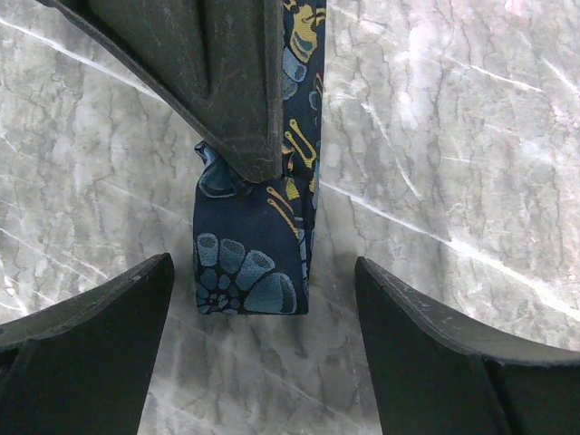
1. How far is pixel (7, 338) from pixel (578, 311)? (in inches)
7.3 inches
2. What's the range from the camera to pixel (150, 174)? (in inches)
6.3 inches
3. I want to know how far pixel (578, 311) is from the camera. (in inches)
6.0 inches
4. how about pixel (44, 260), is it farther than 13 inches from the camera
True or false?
False
